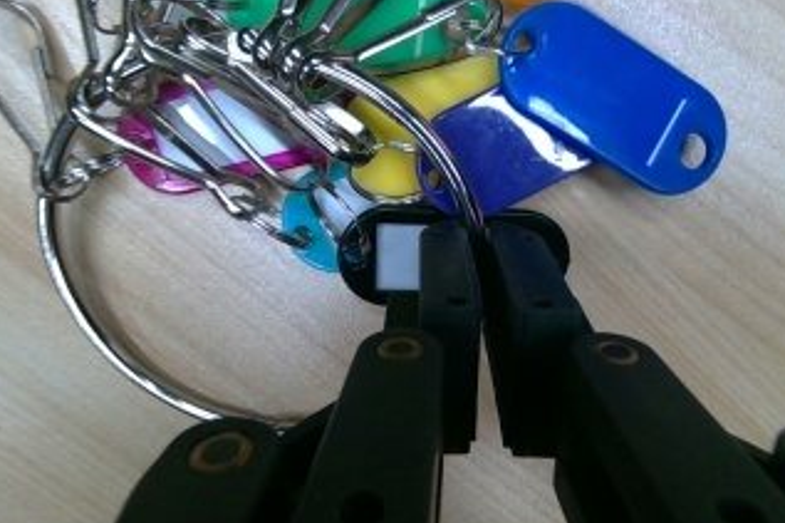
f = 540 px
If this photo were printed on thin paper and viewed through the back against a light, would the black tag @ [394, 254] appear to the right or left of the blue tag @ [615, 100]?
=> Right.
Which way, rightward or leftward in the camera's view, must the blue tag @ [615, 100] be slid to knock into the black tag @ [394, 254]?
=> Leftward.
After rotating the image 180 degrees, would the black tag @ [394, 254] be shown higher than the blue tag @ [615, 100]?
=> Yes.
